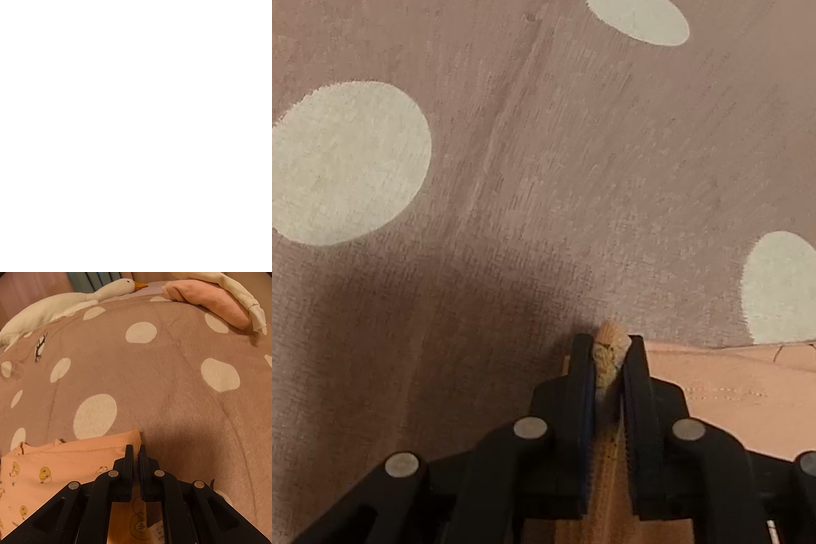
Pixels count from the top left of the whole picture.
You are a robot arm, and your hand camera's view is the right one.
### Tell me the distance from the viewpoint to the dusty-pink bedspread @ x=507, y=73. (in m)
0.16

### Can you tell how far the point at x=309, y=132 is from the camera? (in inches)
5

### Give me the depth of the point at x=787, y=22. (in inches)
9

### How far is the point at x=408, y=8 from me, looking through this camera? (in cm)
16

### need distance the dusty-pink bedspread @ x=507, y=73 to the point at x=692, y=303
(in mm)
119

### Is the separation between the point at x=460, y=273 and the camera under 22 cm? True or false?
True

